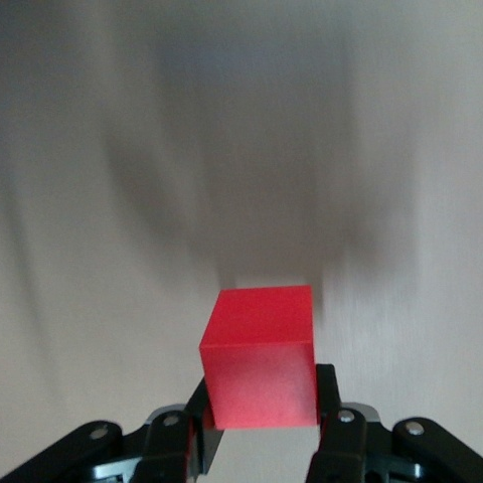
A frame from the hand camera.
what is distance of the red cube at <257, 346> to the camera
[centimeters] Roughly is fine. around 12 cm
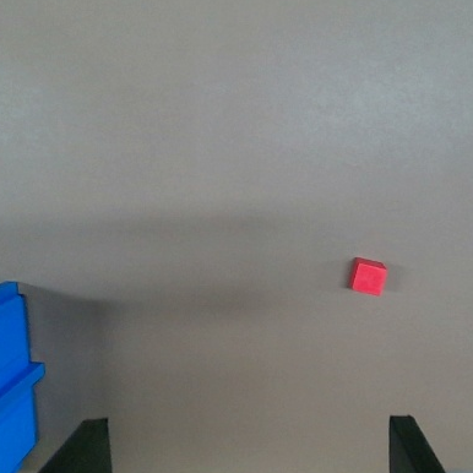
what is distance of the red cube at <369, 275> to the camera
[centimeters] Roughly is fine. around 57 cm
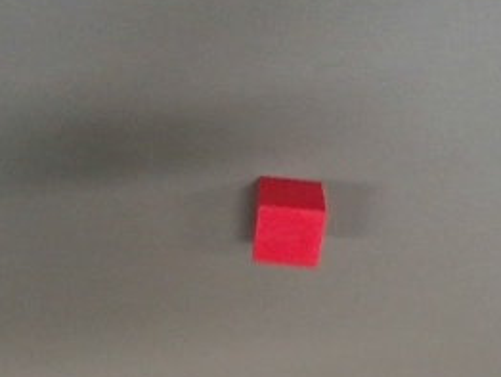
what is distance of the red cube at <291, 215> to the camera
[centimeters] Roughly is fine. around 38 cm
